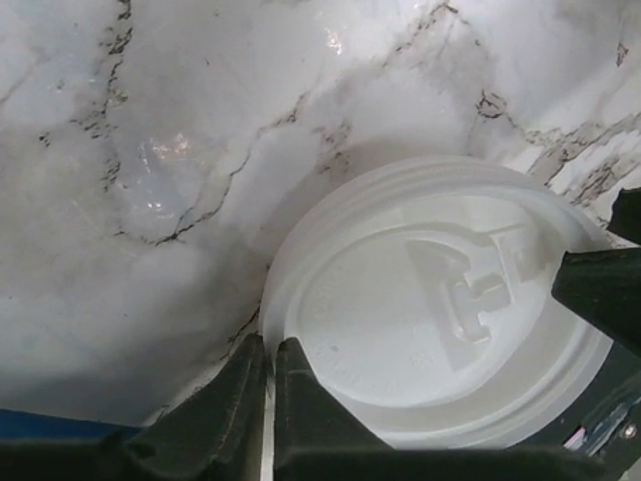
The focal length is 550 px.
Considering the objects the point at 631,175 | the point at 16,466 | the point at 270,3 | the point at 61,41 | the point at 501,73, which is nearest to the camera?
the point at 16,466

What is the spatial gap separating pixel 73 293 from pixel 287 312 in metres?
0.055

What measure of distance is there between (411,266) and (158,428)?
94mm

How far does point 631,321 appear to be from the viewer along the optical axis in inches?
5.20

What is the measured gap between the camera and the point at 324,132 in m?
0.154

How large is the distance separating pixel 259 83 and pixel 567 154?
133mm

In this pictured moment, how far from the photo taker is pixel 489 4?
17.3cm

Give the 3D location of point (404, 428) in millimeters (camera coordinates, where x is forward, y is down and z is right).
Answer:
(173, 60, 27)

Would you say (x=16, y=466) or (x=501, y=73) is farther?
(x=501, y=73)

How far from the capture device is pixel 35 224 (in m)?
0.120

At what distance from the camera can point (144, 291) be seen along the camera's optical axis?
0.454ft

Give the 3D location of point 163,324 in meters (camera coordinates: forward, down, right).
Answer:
(0.144, 0.022, -0.042)

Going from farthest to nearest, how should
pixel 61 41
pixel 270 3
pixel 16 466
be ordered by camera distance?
pixel 270 3 → pixel 61 41 → pixel 16 466

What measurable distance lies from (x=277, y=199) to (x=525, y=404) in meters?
0.102

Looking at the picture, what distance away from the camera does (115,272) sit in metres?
0.133

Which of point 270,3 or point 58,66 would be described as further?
point 270,3

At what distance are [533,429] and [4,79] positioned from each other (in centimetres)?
17.4

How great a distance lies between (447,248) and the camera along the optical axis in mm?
157

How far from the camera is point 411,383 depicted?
17.3 cm

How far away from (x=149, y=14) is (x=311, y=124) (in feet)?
0.162

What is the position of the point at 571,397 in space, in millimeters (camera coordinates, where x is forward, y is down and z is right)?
(172, 49, 79)

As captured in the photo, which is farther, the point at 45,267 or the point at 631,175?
the point at 631,175

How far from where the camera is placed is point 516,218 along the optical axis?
0.505 feet
